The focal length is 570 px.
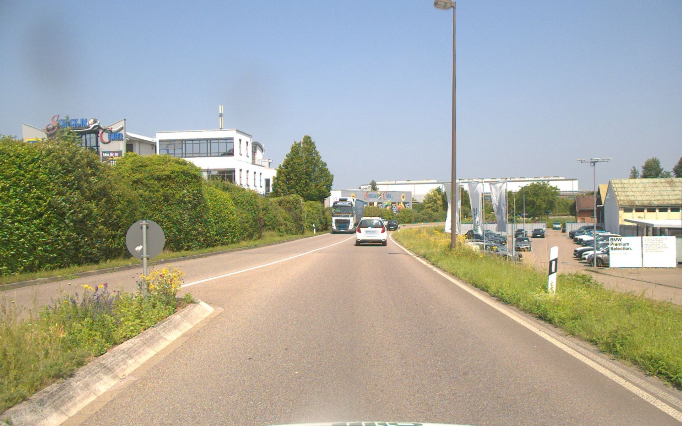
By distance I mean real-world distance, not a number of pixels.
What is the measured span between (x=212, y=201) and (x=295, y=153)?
3934 centimetres

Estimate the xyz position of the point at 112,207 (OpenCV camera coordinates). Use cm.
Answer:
(-778, -7, 1902)

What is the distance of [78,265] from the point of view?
17.7 meters

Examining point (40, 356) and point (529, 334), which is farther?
point (529, 334)

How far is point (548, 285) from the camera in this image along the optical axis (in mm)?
10164

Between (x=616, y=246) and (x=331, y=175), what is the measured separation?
36.0 metres

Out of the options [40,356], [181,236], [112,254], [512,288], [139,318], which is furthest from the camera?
[181,236]

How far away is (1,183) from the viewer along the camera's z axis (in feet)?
48.0

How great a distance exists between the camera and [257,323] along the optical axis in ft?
26.2

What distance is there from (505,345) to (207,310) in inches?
177

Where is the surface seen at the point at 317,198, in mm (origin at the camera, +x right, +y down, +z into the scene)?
(-3501, -1204, 67784)

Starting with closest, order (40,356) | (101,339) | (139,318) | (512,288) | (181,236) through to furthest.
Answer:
(40,356) → (101,339) → (139,318) → (512,288) → (181,236)

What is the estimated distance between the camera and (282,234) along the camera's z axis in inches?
1696

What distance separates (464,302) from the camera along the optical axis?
33.5ft

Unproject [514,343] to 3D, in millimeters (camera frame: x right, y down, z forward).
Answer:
(2010, 1534, 6872)

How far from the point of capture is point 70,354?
17.8 ft

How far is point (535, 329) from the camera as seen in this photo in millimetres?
7771

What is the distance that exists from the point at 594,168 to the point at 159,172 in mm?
31155

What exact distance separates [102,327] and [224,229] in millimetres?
22964

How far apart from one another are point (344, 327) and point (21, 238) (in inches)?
436

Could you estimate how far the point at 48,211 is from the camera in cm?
1594

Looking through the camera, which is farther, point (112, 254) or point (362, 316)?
point (112, 254)

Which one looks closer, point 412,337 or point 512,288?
point 412,337
